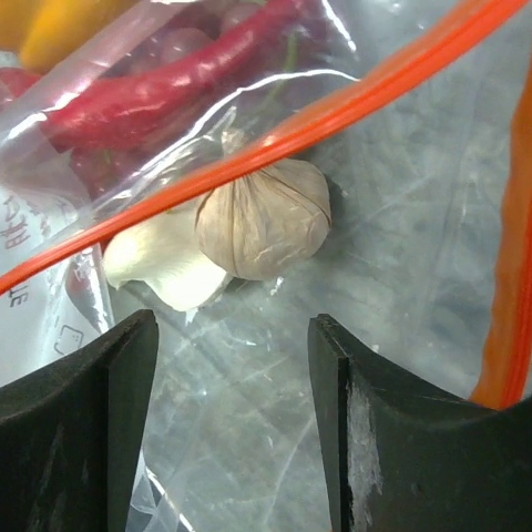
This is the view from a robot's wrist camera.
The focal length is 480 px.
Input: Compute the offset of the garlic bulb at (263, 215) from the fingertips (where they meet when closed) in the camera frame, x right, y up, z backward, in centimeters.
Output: (1.0, 3.5, -1.2)
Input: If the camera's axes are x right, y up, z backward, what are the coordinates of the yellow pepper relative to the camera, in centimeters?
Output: (-8.3, 9.2, -18.6)
